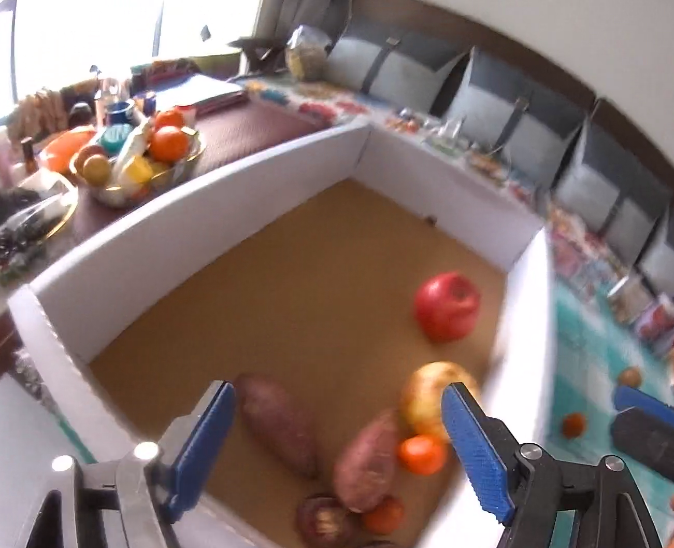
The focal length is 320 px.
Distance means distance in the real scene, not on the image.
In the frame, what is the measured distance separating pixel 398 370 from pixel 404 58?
1364 mm

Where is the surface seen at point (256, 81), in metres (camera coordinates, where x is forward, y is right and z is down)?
(1.076, -0.313, -0.767)

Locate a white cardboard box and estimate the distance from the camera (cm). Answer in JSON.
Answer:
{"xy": [196, 206], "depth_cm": 23.7}

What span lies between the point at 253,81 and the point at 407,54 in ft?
2.171

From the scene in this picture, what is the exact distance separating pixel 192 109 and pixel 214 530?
2.472 feet

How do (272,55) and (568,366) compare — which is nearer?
(568,366)

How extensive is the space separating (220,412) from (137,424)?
5.90 inches

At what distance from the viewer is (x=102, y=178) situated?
1.259 ft

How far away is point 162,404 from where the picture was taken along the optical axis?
0.197 meters

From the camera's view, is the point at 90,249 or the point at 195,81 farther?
the point at 195,81

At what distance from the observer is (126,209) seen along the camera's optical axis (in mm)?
433

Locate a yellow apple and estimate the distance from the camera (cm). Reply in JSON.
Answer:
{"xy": [431, 398], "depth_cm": 21.4}

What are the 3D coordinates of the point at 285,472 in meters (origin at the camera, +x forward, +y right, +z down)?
(0.189, -0.036, 0.136)

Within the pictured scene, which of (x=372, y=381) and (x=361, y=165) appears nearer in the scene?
(x=372, y=381)

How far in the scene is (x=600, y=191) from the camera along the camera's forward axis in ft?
3.258

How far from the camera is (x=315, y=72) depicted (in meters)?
1.227

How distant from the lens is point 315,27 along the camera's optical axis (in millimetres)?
1141

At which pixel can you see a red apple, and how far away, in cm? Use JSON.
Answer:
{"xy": [447, 307], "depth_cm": 28.0}

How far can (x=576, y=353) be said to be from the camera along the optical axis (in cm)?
37.4

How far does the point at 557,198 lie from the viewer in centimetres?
113.1

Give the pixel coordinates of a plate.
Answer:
[9, 227]
